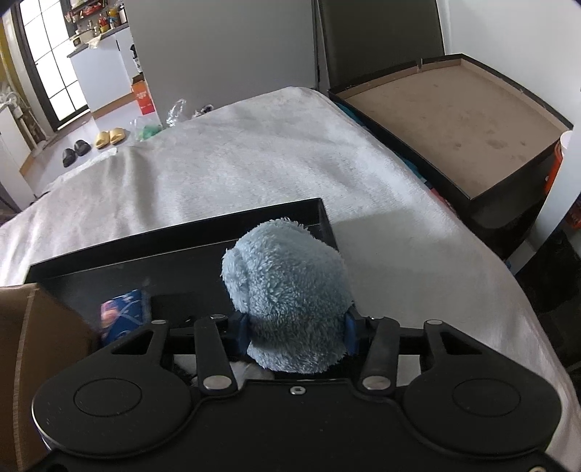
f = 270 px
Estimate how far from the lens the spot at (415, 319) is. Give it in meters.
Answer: Somewhere near 0.182 meters.
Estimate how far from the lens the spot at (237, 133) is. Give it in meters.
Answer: Somewhere near 0.369 meters.
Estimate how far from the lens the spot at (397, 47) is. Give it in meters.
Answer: Somewhere near 0.468 meters.
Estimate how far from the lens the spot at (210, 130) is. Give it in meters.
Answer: Somewhere near 0.386 meters.
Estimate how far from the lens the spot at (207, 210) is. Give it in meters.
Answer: Somewhere near 0.284 meters.
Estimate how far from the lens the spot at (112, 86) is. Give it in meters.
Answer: Somewhere near 1.625 meters.
